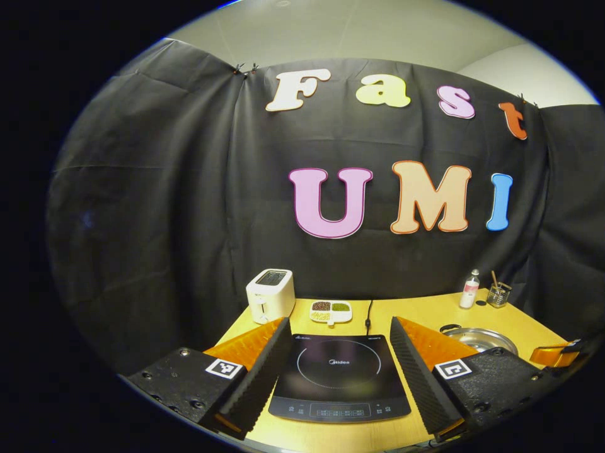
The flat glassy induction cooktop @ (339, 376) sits 0.298 meters from the camera.
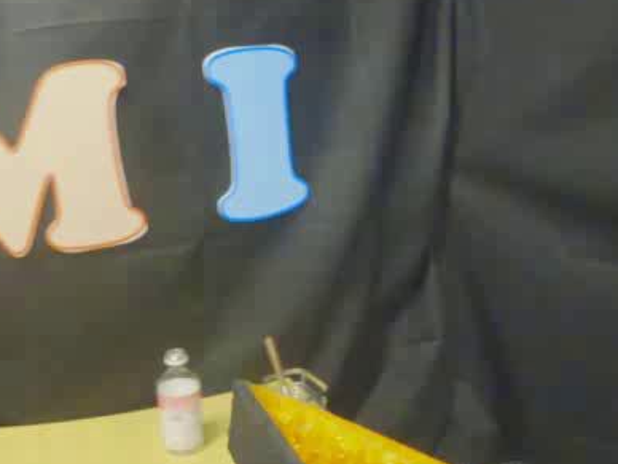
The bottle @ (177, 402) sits 0.672 meters from the camera.
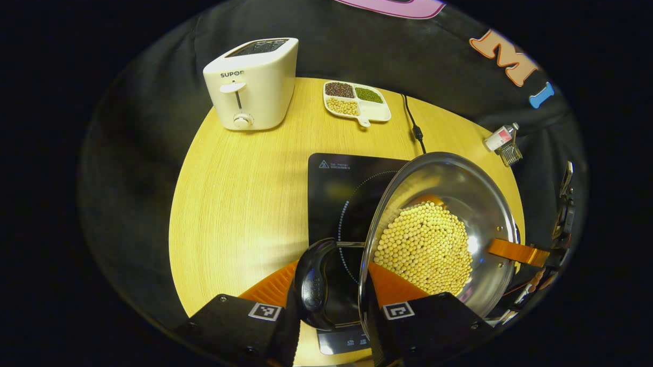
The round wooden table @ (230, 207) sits 0.187 meters from the camera.
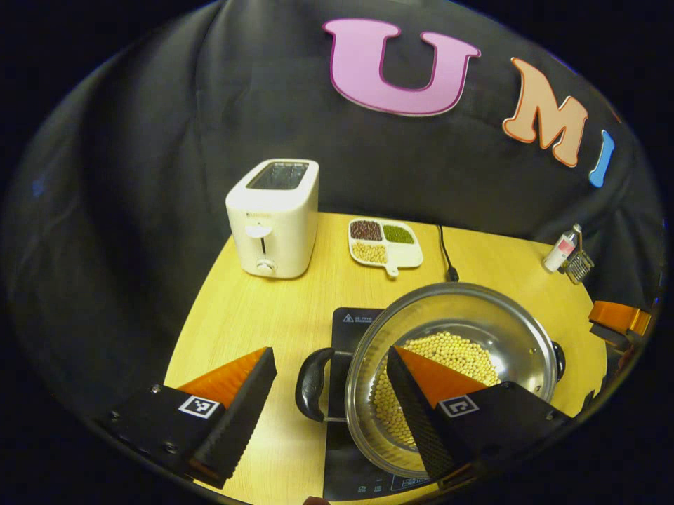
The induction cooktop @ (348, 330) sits 0.253 meters from the camera.
